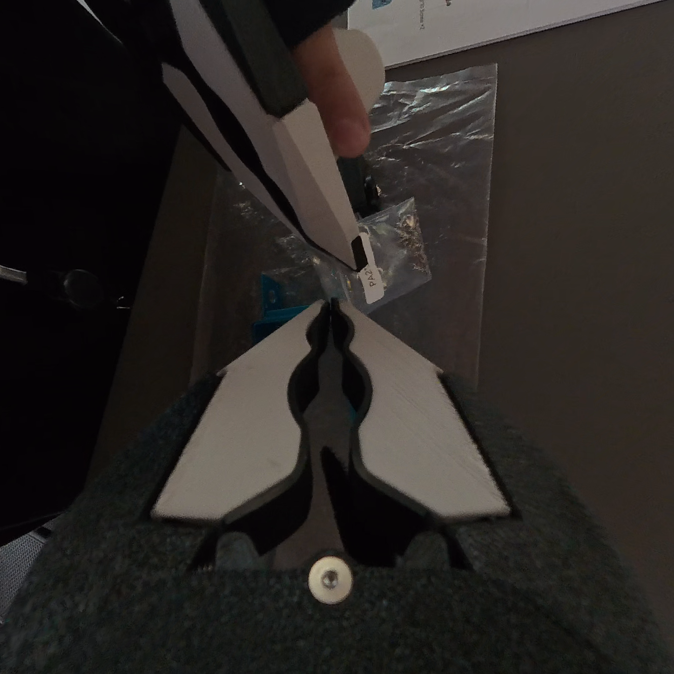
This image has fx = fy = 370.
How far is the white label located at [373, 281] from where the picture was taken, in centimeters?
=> 16 cm
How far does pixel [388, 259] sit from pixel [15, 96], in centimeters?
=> 23 cm
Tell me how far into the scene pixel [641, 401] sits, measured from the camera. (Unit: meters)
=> 0.17 m
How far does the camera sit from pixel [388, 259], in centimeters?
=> 16 cm
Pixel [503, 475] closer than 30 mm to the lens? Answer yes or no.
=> no
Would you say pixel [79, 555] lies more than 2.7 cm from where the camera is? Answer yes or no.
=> yes
